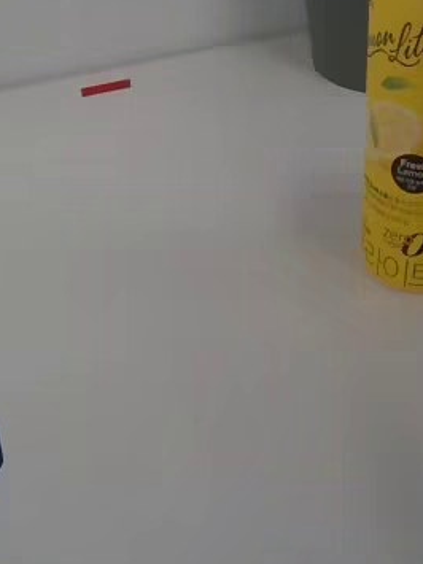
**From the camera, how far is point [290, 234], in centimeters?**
38.5 cm.

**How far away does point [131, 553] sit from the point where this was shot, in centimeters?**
24.7 cm.

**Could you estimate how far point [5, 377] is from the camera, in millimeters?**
328 mm.

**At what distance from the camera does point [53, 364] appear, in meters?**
0.330 m.

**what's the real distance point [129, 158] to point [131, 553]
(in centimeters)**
31.1 cm.

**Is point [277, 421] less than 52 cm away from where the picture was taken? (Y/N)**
Y.

